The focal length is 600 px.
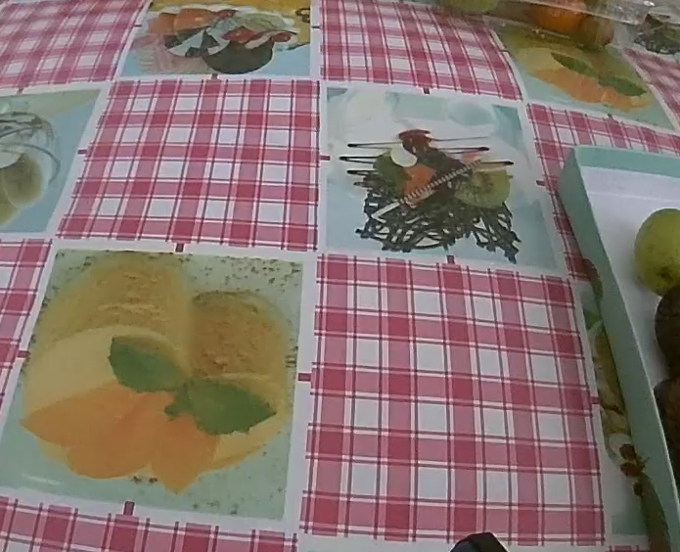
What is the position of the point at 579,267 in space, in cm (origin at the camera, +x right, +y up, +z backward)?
(12.2, 0.7, -28.7)

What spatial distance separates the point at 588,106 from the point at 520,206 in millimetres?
115

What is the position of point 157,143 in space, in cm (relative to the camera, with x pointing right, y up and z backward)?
(-9.5, 7.3, -30.8)

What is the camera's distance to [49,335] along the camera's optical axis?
23.3 centimetres

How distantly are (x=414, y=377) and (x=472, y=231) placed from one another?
3.44 inches

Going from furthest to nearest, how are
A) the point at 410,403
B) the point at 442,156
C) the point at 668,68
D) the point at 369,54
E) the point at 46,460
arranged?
1. the point at 668,68
2. the point at 369,54
3. the point at 442,156
4. the point at 410,403
5. the point at 46,460

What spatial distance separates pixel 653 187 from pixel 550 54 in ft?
0.440

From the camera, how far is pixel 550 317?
0.267m

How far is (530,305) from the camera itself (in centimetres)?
26.9

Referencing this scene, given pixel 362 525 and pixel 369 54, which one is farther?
pixel 369 54

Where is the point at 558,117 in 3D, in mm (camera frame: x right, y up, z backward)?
(138, 98, -347)

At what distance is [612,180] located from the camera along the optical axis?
0.309 meters

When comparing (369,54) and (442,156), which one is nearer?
(442,156)

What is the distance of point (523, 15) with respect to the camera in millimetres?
417

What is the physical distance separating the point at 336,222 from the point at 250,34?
0.545 feet

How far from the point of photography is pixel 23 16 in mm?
387

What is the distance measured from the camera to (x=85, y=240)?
0.869 ft

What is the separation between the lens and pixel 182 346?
0.237 meters

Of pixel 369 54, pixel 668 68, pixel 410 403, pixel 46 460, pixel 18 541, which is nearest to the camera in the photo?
pixel 18 541

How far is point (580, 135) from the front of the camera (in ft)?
1.117

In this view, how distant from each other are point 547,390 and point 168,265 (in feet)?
0.572

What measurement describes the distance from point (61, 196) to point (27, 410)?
0.119 metres

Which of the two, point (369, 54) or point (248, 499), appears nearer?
point (248, 499)
